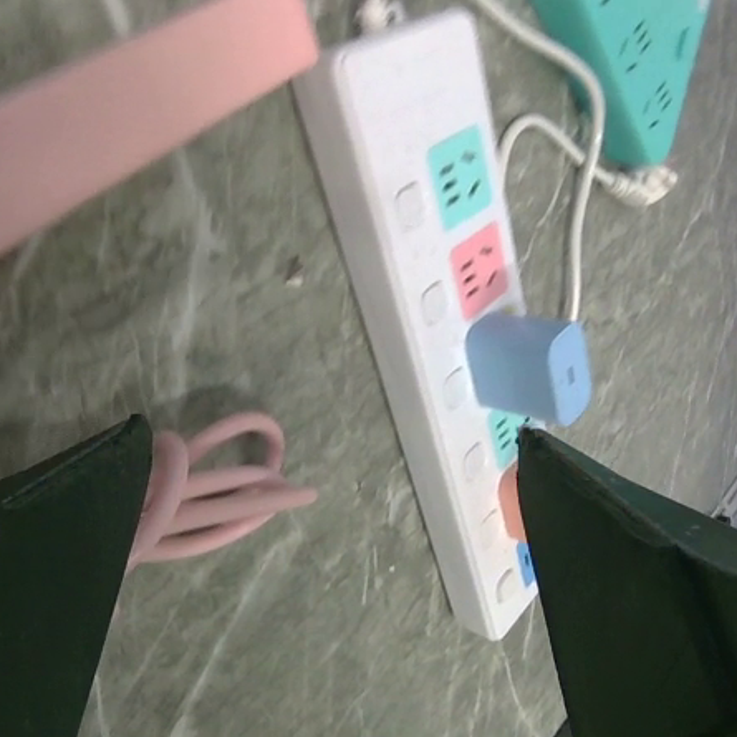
The axial distance from the jaws to the blue charger near (530, 366) is 86 mm.
The white power strip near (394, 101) lies to the gripper's right.
Along the gripper's pointing direction, the white power strip lies ahead of the fingertips by 141 mm.
The side-to-side move that centers the gripper on the blue charger near (530, 366) is 75 mm right.
